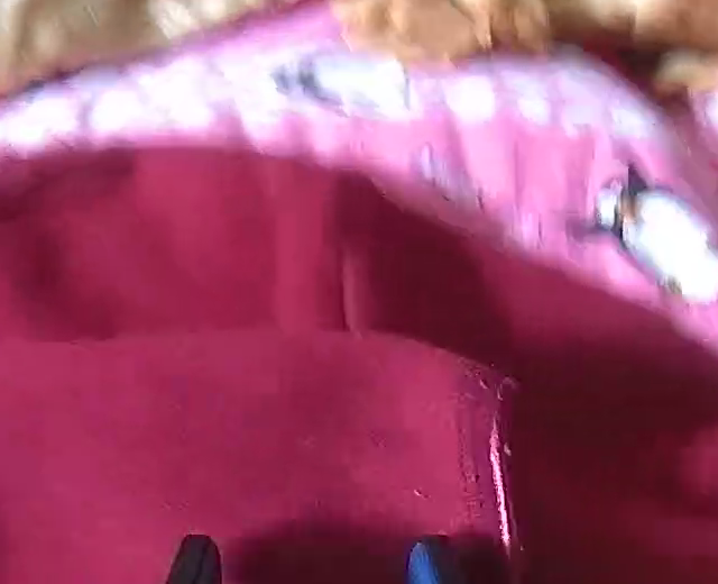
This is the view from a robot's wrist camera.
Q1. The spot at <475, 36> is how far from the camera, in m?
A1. 0.269 m

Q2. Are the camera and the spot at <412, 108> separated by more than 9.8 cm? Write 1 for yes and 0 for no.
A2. 1

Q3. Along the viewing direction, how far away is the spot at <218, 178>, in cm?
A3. 18.3 cm

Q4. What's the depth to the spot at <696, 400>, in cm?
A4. 16.8 cm

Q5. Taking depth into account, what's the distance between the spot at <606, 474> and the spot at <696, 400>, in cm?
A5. 4.1 cm

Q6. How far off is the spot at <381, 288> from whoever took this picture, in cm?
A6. 15.2 cm

